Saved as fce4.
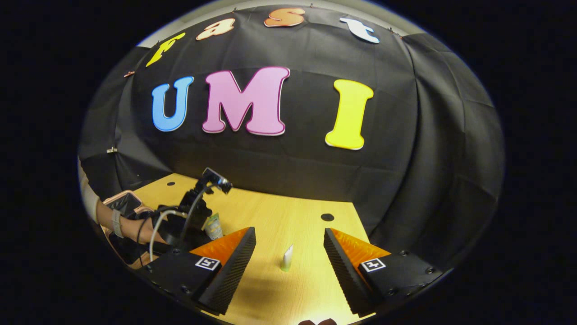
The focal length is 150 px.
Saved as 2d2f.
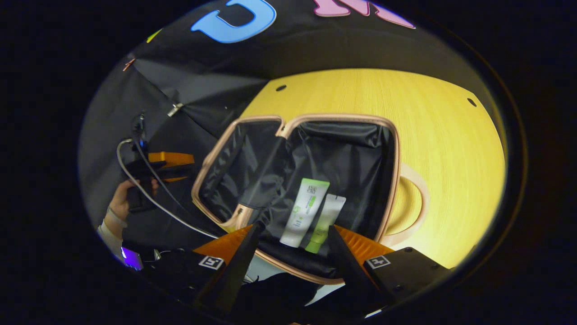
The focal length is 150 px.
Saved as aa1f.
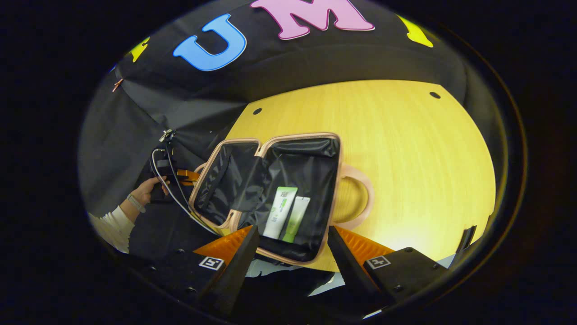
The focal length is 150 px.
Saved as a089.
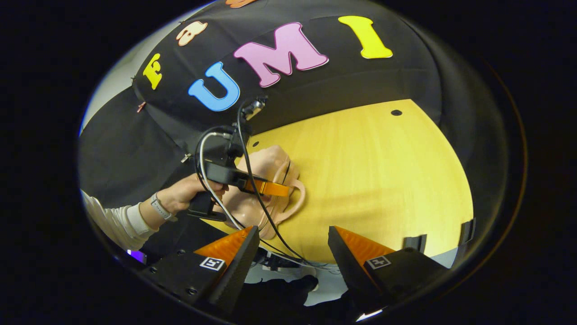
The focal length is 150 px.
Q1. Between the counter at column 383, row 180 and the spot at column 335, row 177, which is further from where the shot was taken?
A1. It would be the spot at column 335, row 177.

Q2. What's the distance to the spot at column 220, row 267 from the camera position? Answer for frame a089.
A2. Depth: 61 mm.

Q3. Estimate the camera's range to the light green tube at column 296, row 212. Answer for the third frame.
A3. It's 296 mm away.

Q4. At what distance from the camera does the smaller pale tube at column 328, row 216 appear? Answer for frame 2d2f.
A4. Close to 216 mm.

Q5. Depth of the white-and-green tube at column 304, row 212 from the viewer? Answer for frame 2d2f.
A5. It's about 231 mm away.

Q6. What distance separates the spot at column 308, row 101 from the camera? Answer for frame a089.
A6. I'd estimate 686 mm.

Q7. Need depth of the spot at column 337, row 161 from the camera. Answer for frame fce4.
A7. About 564 mm from the camera.

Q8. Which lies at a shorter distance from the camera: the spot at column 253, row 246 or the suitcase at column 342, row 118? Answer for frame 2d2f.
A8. The spot at column 253, row 246 is closer to the camera.

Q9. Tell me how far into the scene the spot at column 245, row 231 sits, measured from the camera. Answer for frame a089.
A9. 129 mm from the camera.

